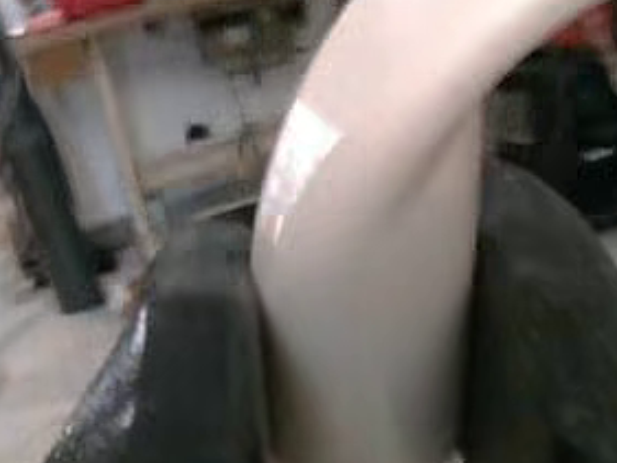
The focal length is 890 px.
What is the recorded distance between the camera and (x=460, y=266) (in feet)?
0.240

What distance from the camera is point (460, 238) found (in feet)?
0.238

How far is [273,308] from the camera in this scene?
0.249ft

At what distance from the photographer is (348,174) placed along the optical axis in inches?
2.76

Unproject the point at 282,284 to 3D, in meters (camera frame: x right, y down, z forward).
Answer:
(-0.002, 0.004, 0.075)

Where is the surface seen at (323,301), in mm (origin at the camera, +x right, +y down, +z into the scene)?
(1, 6, 73)

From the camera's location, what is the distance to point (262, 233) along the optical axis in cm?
7.7

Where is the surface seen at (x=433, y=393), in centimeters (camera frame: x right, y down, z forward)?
(1.1, 1.4, 7.9)

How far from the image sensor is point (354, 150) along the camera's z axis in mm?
70

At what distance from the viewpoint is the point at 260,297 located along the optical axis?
76 mm

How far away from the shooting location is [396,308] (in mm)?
73

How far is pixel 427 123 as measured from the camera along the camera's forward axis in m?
0.067
